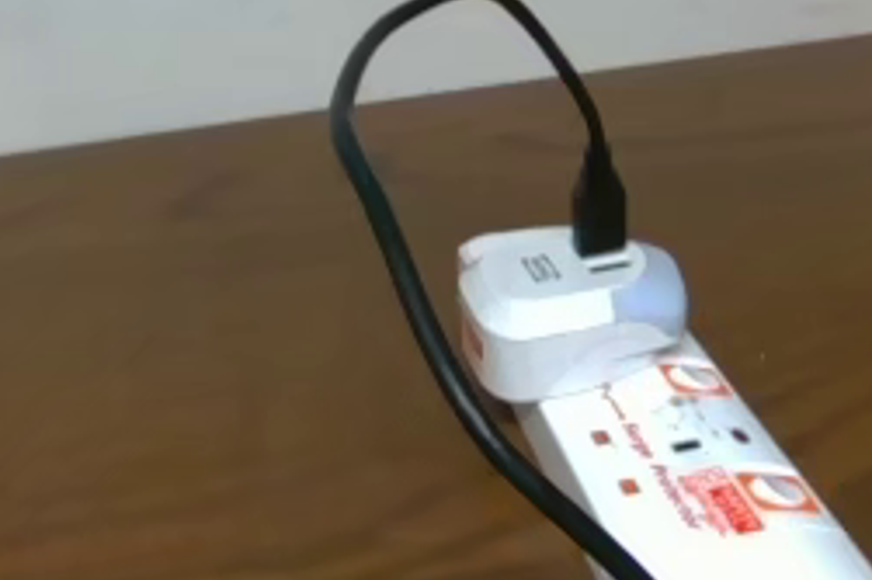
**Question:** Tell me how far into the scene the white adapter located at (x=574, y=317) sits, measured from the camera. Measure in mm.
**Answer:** 338 mm.

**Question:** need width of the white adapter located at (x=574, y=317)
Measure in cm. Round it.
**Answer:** 7 cm.

